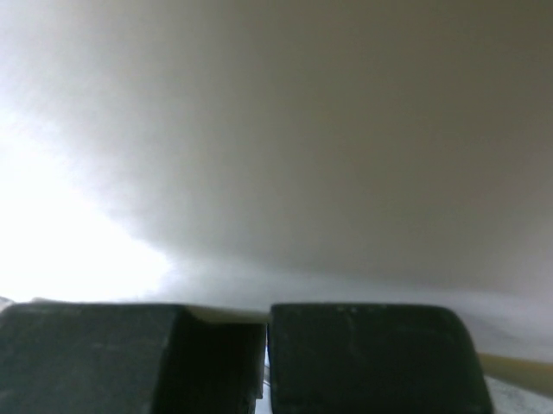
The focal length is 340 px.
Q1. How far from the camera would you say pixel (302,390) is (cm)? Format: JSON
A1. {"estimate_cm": 2.9}

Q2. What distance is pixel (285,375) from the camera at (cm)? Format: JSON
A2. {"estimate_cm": 3.0}

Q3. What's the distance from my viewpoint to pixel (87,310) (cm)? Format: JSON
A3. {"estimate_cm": 3.5}

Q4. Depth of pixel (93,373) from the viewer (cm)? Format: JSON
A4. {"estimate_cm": 3.0}

